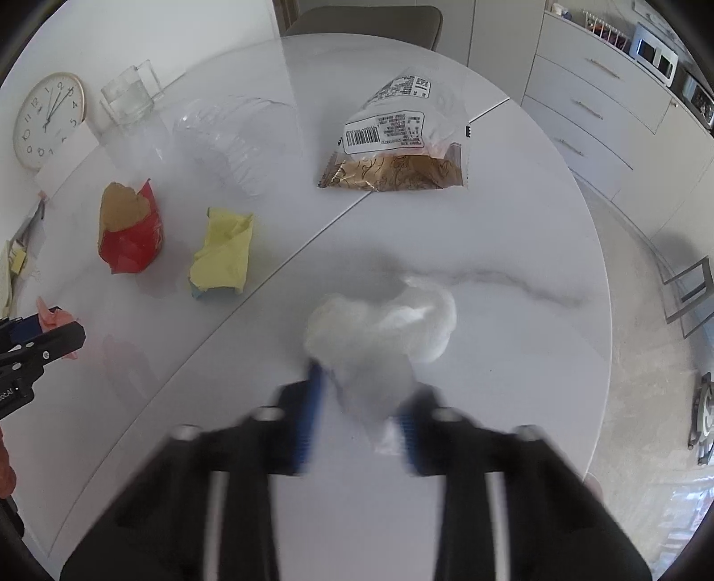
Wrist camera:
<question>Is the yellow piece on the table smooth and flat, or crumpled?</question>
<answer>The yellow piece is crumpled.</answer>
<question>What's farther from the viewpoint: the crumpled white tissue @ 379,339 or the spot at pixel 299,195?</question>
<answer>spot at pixel 299,195</answer>
<question>Distance from camera: which is greater, the spot at pixel 472,95 or the spot at pixel 266,250?</question>
<answer>spot at pixel 472,95</answer>
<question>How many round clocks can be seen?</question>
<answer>Just one.</answer>
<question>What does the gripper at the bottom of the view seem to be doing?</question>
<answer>It seems to be picking up or holding a crumpled white tissue-like item over the table, perhaps to clear it away.</answer>
<question>Is it the spot at pixel 135,290 or the spot at pixel 376,525 that's farther from the camera?</question>
<answer>spot at pixel 135,290</answer>
